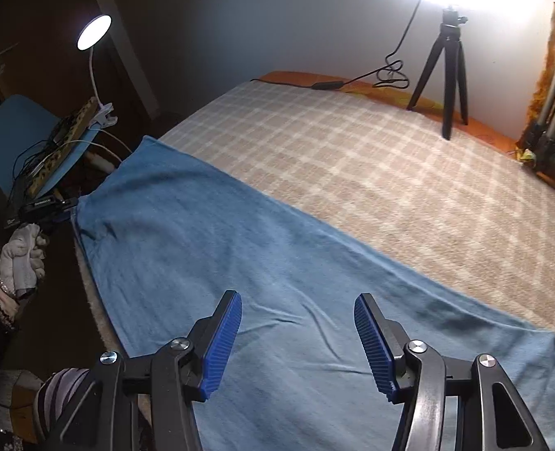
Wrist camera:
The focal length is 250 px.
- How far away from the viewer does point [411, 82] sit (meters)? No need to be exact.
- ~0.35 m.
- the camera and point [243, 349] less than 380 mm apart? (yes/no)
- Yes.
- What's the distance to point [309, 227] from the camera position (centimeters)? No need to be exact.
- ~25 cm.
